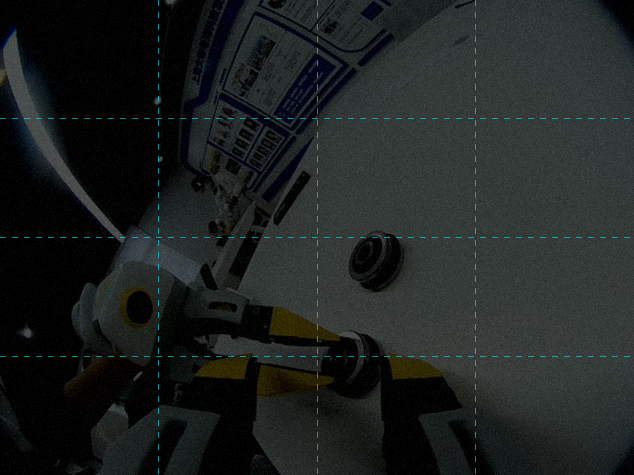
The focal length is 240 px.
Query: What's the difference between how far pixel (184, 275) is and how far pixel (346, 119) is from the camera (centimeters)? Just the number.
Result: 311.9
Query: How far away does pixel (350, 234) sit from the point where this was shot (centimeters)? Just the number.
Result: 25.4
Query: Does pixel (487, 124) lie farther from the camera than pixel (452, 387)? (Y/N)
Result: Y.
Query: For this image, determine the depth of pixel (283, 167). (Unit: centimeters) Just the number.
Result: 323.0
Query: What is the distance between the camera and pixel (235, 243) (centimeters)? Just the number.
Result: 192.6
